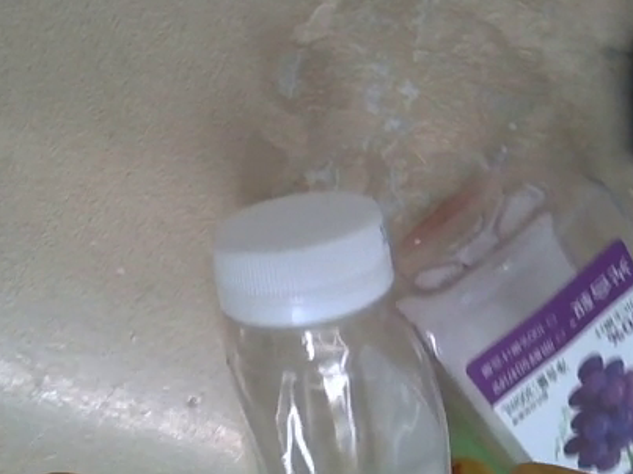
| camera depth of point column 115, row 275 (cm) | 16.3 |
| camera depth of the purple-label bottle @ column 578, row 371 (cm) | 16.7 |
| camera depth of point column 404, row 402 (cm) | 14.2 |
| camera depth of point column 44, row 289 (cm) | 15.9 |
| camera depth of point column 379, row 90 (cm) | 17.1 |
| camera depth of point column 236, row 289 (cm) | 12.7 |
| estimated depth of point column 223, row 251 (cm) | 12.8 |
